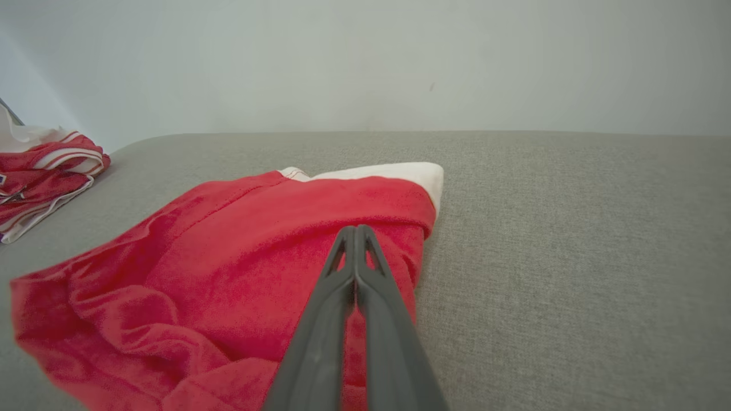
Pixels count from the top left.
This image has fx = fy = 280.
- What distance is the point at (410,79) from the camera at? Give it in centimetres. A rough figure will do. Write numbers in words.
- Forty-four centimetres
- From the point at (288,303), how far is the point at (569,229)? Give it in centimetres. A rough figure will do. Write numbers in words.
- Eighteen centimetres
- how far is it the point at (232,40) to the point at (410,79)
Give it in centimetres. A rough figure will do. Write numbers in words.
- Thirty-four centimetres
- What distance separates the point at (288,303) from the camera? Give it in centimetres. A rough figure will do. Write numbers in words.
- Thirteen centimetres
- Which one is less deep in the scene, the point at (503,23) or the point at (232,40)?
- The point at (503,23)
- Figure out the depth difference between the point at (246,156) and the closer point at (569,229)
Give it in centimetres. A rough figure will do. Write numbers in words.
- Sixteen centimetres
